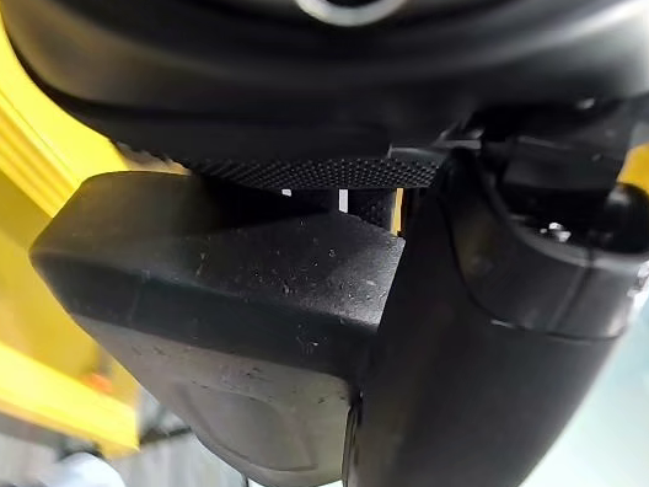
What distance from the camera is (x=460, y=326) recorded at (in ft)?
0.195

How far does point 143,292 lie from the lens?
3.73 inches

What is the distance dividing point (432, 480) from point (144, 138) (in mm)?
94

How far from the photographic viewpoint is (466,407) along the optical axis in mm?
67

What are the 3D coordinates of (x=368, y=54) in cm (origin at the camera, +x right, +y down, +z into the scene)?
(0.6, -2.4, 4.8)

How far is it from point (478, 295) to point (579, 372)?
2.3 centimetres

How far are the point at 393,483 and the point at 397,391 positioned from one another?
0.111ft

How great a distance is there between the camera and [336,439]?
0.388 ft

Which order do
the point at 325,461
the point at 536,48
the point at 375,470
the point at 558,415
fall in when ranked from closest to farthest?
the point at 536,48 < the point at 558,415 < the point at 375,470 < the point at 325,461

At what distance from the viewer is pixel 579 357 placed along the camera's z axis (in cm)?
5.6

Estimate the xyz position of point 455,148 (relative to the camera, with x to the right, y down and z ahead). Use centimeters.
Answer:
(2.1, -1.6, 6.1)

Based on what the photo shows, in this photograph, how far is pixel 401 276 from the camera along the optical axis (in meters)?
0.070

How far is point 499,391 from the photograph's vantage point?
0.063 meters

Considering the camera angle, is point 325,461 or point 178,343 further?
point 325,461

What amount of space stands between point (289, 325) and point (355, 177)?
3.7 centimetres

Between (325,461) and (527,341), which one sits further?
(325,461)

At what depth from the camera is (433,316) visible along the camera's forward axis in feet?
0.206

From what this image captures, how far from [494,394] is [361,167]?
1.99 inches

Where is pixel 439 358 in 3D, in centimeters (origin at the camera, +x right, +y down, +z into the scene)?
(2.0, 2.0, 6.4)

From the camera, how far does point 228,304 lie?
89 mm

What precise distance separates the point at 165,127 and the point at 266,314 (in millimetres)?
45

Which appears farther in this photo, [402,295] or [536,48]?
[402,295]

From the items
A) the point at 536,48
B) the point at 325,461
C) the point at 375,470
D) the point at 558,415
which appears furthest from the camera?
the point at 325,461
